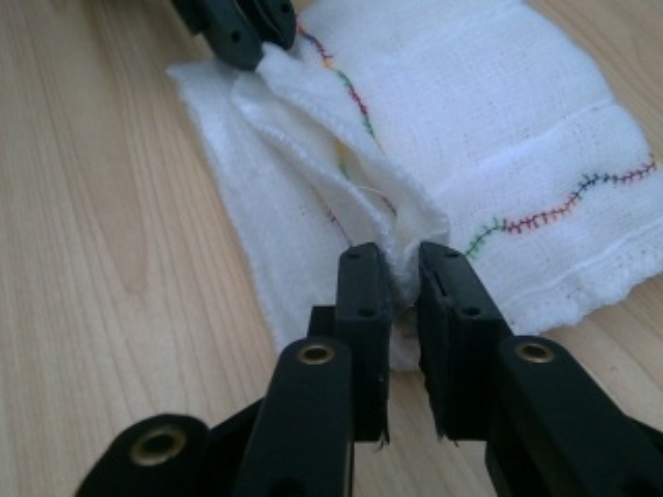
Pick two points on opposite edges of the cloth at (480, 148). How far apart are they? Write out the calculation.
True size ≈ 12.5 cm
Endpoints: (240, 242), (613, 97)
Size in the image = √((613 − 240)² + (242 − 97)²) = 400 px
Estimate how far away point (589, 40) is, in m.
0.205
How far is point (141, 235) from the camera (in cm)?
14.4
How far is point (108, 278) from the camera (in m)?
0.136
